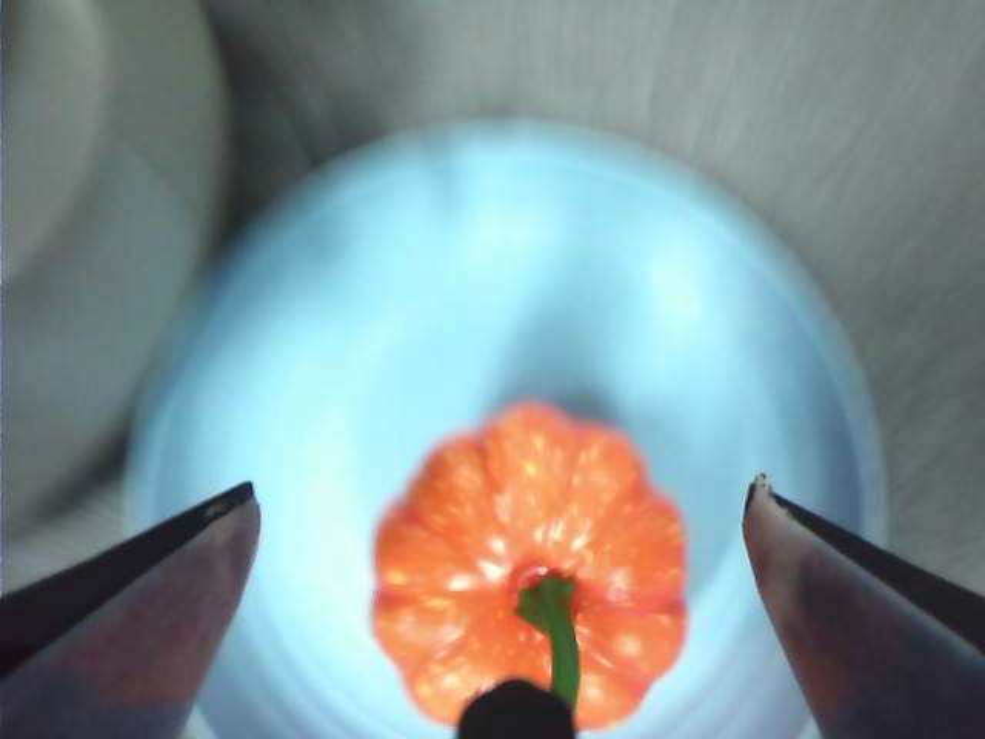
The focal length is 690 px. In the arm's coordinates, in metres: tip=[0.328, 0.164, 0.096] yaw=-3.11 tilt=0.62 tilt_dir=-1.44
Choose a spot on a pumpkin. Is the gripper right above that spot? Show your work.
Pumpkin: pixel (528, 564)
Going straight down, the gripper lands at: (509, 506)
Error right in the picture ≈ 0.005 m
Error up in the picture ≈ -0.012 m
Picture right, in the arm's axes = (cos(yaw), sin(yaw)) = (cos(-3.11), sin(-3.11)) = (-1.000, -0.032)
Picture up, in the arm's axes = (-sin(yaw), cos(yaw)) = (0.032, -1.000)
Move = error right × picture right + error up × picture up = 0.005 × (-1.000, -0.032) + (-0.012) × (0.032, -1.000) = (-0.005, 0.012) m
Goal = tip + move = (0.328, 0.164) + (-0.005, 0.012) = (0.323, 0.176) m
Length of the move = √((-0.005)² + 0.012²) = 0.013 m
Lined up (within 0.02 m)? 0.013 < 0.02, so yes
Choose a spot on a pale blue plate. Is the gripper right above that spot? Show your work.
Pale blue plate: pixel (460, 277)
Going straight down, the gripper lands at: (509, 506)
Error right in the picture ≈ -0.019 m
Error up in the picture ≈ 0.074 m
Picture right, in the arm's axes = (cos(yaw), sin(yaw)) = (cos(-3.11), sin(-3.11)) = (-1.000, -0.032)
Picture up, in the arm's axes = (-sin(yaw), cos(yaw)) = (0.032, -1.000)
Move = error right × picture right + error up × picture up = -0.019 × (-1.000, -0.032) + 0.074 × (0.032, -1.000) = (0.021, -0.073) m
Goal = tip + move = (0.328, 0.164) + (0.021, -0.073) = (0.349, 0.091) m
Length of the move = √(0.021² + (-0.073)²) = 0.076 m
Lined up (within 0.02 m)? 0.076 ≥ 0.02, so no
